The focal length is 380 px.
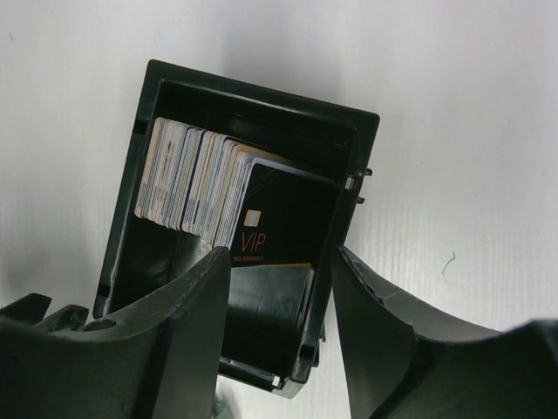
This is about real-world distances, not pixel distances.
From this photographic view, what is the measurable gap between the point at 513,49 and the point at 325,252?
0.183m

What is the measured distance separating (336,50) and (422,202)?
0.385ft

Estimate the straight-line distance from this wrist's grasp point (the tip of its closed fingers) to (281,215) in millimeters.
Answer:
67

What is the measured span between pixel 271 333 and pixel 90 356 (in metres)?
0.232

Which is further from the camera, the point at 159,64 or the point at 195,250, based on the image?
the point at 195,250

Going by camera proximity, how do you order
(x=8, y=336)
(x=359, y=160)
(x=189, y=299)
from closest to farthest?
(x=8, y=336)
(x=189, y=299)
(x=359, y=160)

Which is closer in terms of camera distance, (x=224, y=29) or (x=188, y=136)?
(x=188, y=136)

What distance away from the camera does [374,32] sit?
24.7 centimetres

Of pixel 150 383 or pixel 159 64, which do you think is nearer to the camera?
pixel 150 383

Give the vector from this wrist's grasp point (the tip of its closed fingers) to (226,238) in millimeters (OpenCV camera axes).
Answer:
(-27, -3, 42)

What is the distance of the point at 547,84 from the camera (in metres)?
0.237

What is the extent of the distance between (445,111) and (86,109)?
0.251m

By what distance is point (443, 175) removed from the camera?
0.249 meters

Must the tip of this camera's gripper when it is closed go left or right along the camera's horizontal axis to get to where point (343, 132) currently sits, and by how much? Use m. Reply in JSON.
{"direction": "right", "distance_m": 0.033}

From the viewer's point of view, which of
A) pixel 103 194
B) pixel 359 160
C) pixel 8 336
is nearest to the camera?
pixel 8 336

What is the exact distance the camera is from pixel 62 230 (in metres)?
0.285

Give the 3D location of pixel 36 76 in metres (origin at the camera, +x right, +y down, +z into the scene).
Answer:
(-0.178, -0.098, 0.277)

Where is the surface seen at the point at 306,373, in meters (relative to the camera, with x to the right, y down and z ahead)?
(0.015, 0.086, 0.198)

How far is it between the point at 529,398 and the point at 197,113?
0.670 feet

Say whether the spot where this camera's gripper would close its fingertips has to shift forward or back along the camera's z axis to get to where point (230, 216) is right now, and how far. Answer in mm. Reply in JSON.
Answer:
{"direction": "forward", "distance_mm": 41}

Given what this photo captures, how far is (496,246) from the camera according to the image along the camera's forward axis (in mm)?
249

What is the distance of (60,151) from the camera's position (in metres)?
0.280

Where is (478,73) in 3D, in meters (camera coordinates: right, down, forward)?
(0.129, -0.088, 0.241)

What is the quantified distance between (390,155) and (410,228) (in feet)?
0.167

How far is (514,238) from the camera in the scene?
24.7cm

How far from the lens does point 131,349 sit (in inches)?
2.10

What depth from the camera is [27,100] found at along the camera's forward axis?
0.917 ft
